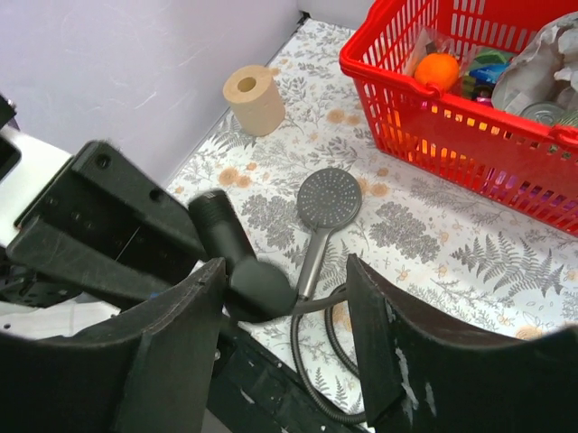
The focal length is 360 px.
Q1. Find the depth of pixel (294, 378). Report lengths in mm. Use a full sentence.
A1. Pixel (294, 378) appears at a camera distance of 567 millimeters.

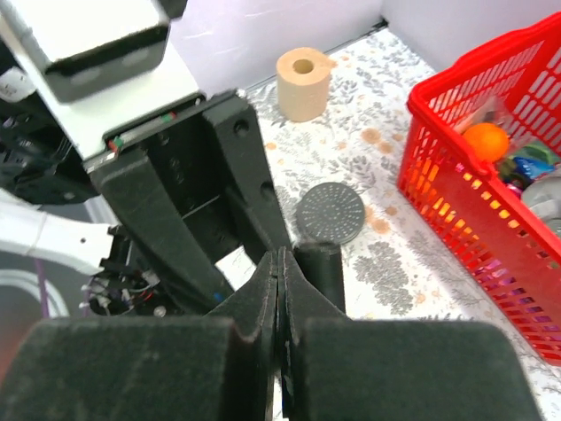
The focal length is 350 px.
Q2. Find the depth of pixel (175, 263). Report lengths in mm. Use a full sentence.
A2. Pixel (175, 263) appears at a camera distance of 151 millimeters.

